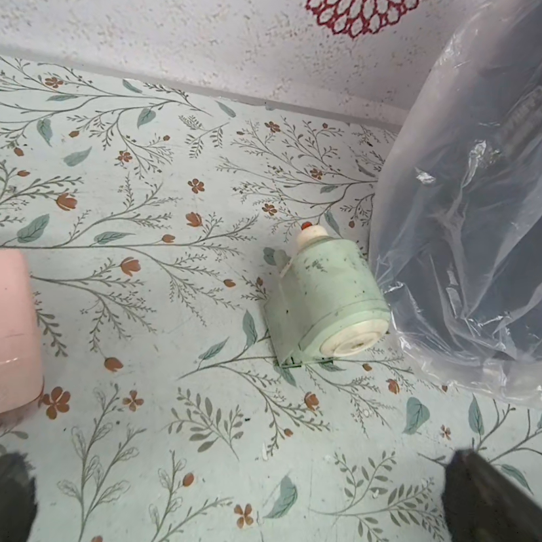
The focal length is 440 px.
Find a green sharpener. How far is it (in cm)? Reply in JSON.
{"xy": [326, 312], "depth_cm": 27.5}
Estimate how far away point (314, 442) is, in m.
0.299
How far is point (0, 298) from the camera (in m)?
0.211
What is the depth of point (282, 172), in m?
0.456
